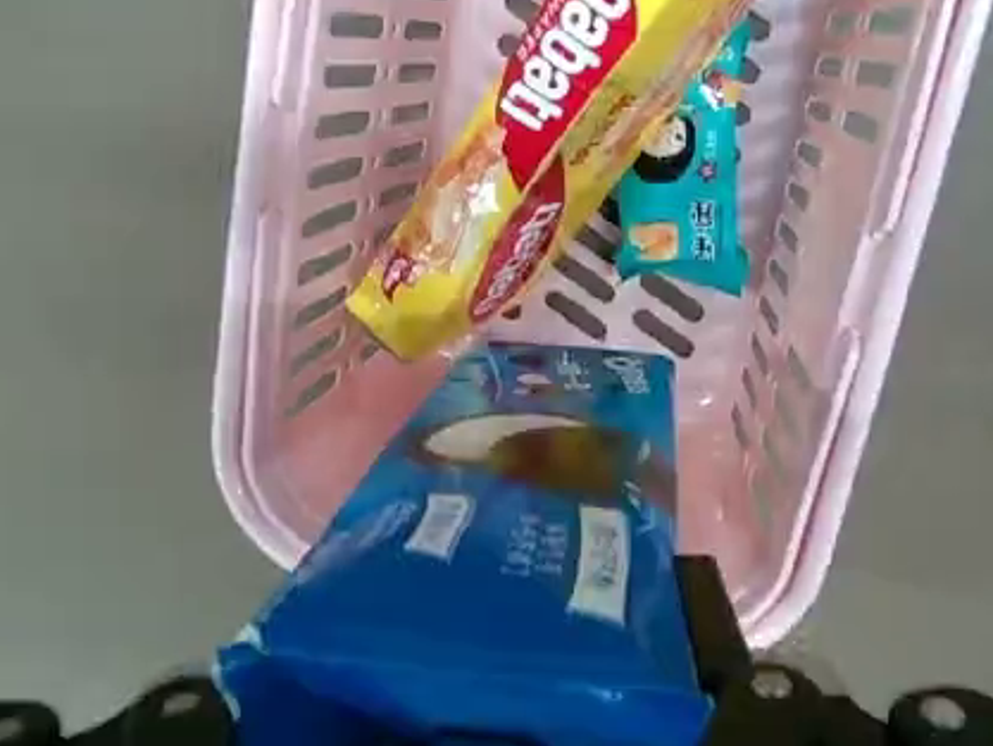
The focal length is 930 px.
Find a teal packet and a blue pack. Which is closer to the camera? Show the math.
Teal packet: at (677, 194), depth ~ 37.6 cm
Blue pack: at (486, 594), depth ~ 12.7 cm
Compare the depths: 12.7 < 37.6
Closer to the camera: blue pack
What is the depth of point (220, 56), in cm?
42.6
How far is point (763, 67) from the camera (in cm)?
39.6
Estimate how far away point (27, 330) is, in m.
0.471
